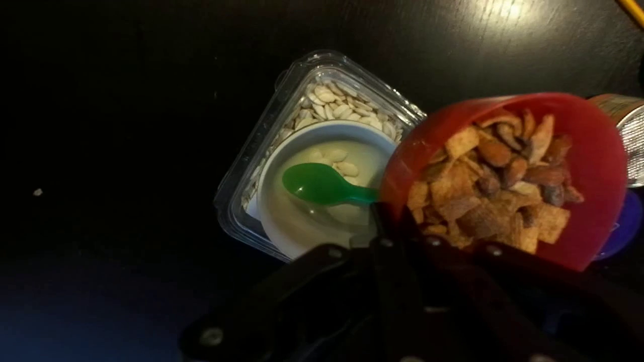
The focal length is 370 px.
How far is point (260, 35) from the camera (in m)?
0.35
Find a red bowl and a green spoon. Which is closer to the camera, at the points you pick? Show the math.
Red bowl: pixel (595, 157), depth ~ 18.5 cm
Green spoon: pixel (312, 180), depth ~ 29.6 cm
Compare the depths: 18.5 < 29.6
Closer to the camera: red bowl
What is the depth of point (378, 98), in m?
0.33
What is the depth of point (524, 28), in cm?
37.5
